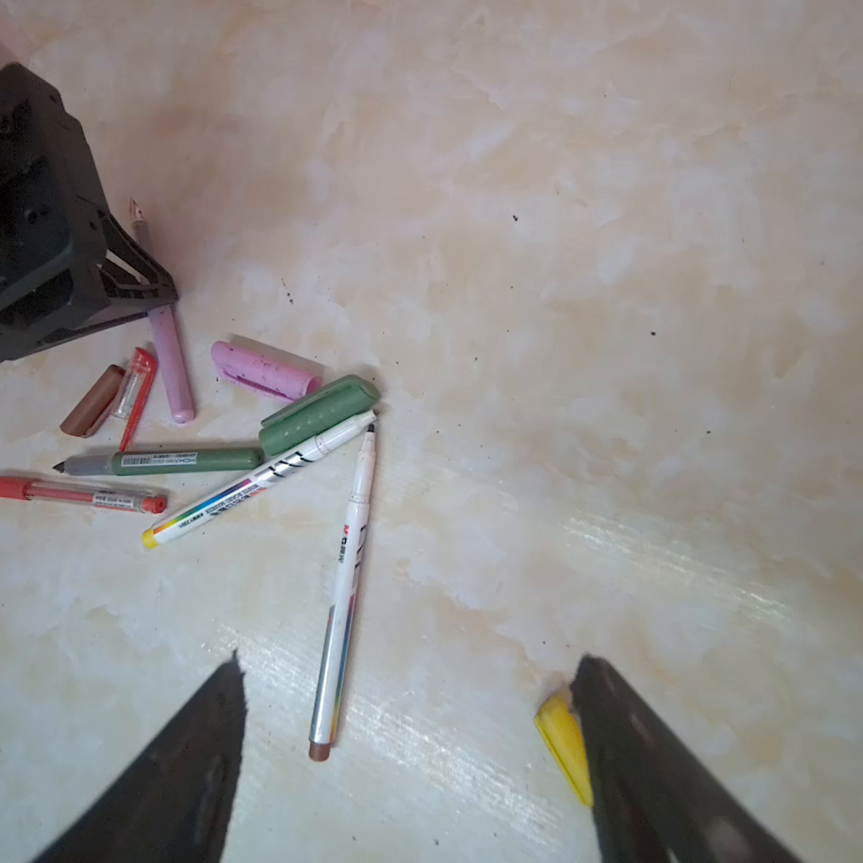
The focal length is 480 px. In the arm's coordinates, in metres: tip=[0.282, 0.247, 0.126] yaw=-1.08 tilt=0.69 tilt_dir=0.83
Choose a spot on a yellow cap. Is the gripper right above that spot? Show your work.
Yellow cap: at (554, 720)
Where the gripper would land: (475, 589)
Gap right in the picture ≈ 0.030 m
Gap up in the picture ≈ -0.042 m
Picture right, in the arm's axes = (cos(yaw), sin(yaw)) = (cos(-1.08), sin(-1.08)) = (0.471, -0.882)
Picture up, in the arm's axes = (-sin(yaw), cos(yaw)) = (0.882, 0.471)
Move = gap right × picture right + gap up × picture up = 0.030 × (0.471, -0.882) + (-0.042) × (0.882, 0.471) = (-0.023, -0.046) m
Target = tip + move = (0.282, 0.247) + (-0.023, -0.046) = (0.259, 0.201) m
Length of the move = √((-0.023)² + (-0.046)²) = 0.051 m
Lined up (within 0.02 m)? 0.051 ≥ 0.02, so no
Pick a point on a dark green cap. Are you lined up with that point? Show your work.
Dark green cap: at (348, 397)
Where the gripper would land: (475, 589)
Gap right in the picture ≈ -0.053 m
Gap up in the picture ≈ 0.077 m
Picture right, in the arm's axes = (cos(yaw), sin(yaw)) = (cos(-1.08), sin(-1.08)) = (0.471, -0.882)
Picture up, in the arm's axes = (-sin(yaw), cos(yaw)) = (0.882, 0.471)
Move = gap right × picture right + gap up × picture up = -0.053 × (0.471, -0.882) + 0.077 × (0.882, 0.471) = (0.043, 0.083) m
Target = tip + move = (0.282, 0.247) + (0.043, 0.083) = (0.325, 0.330) m
Length of the move = √(0.043² + 0.083²) = 0.093 m
Lined up (within 0.02 m)? 0.093 ≥ 0.02, so no
